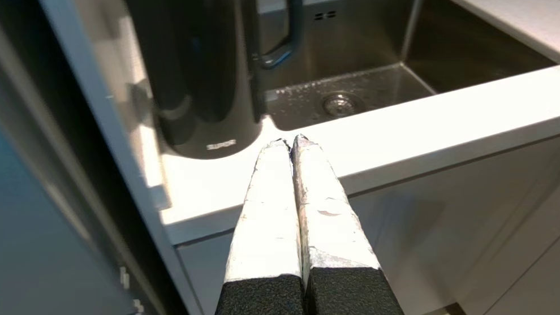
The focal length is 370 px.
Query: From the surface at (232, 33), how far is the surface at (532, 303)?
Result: 896 mm
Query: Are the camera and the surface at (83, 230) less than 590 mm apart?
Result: Yep
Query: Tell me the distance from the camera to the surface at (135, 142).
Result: 366 mm
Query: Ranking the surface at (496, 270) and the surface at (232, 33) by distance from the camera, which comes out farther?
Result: The surface at (496, 270)
